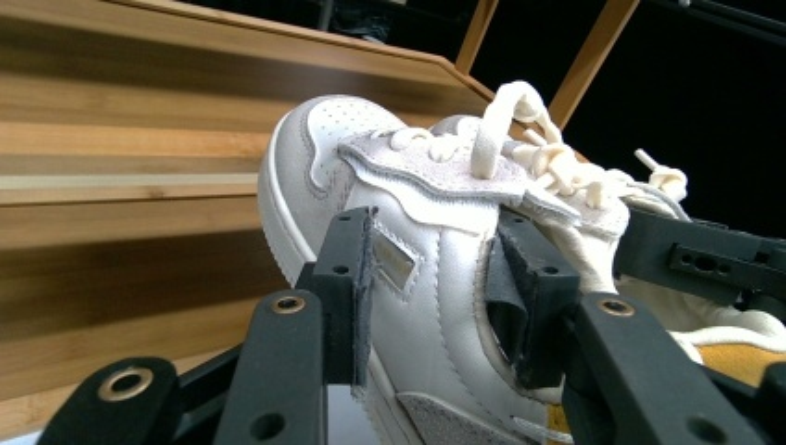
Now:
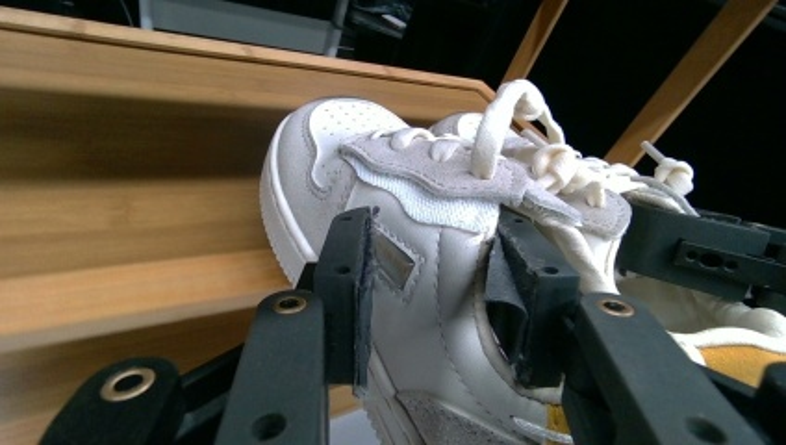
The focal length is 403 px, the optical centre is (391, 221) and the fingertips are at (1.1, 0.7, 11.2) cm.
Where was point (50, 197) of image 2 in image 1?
[31, 84]
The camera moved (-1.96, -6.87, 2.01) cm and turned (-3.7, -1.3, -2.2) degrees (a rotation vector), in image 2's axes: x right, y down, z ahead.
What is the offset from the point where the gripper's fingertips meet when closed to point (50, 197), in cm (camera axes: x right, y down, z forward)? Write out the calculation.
Same point in image 1: (31, 84)
Lens distortion: small
Without the rotation = (31, 84) rotated by (3.7, 1.3, 2.2) degrees = (44, 44)
Parallax in y = 44 - 197 = -153 px
Pixels from centre = 44 - 221 = -177 px
Depth = (focal length * move down - pixels from centre * move ahead) / parallax = (403 * (-6.87) - (-177) * 2.01) / (-153) = (-2768.61 - (-355.77)) / (-153) = -2412.84 / (-153) = 15.8 cm
Right of the camera = (x - centre x) * depth / focal length = (50 - 391) * 15.8 / 403 = -13.4 cm
Down from the camera = (y - centre y) * depth / focal length = (197 - 221) * 15.8 / 403 = -0.9 cm
From the fingertips = (right, down, depth) - fingertips = (-13.4, -0.9, 15.8) - (1.1, 0.7, 11.2) = (-14.5, -1.6, 4.6) cm
Between the fingers? no
